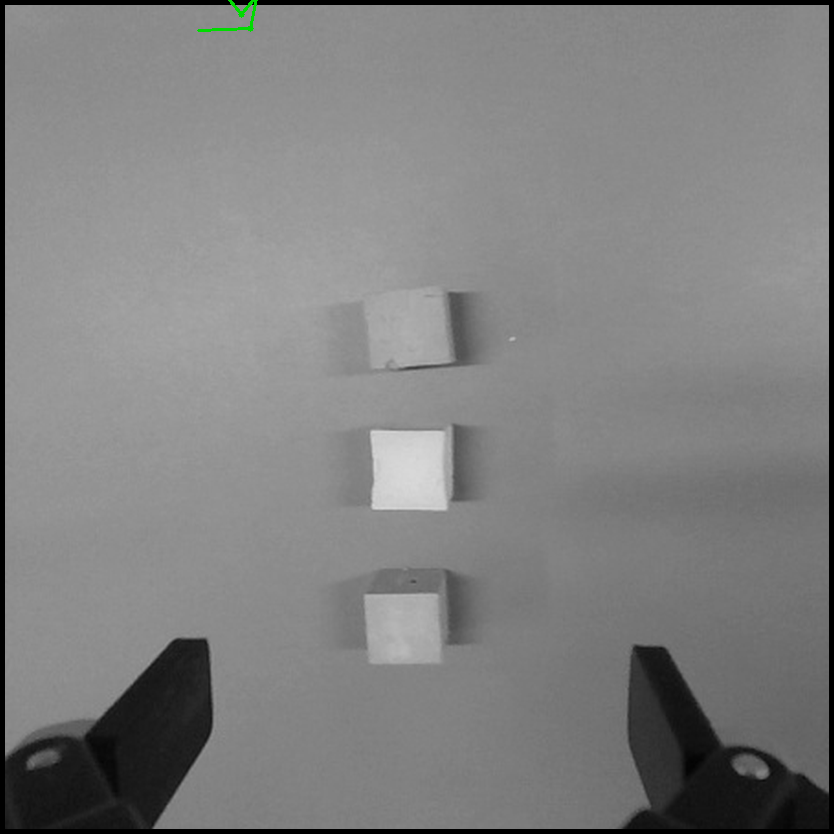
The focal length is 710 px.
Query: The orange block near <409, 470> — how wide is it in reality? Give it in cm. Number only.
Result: 6
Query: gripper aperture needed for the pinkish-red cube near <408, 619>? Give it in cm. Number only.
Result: 7
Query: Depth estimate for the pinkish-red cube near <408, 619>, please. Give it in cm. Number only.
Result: 57
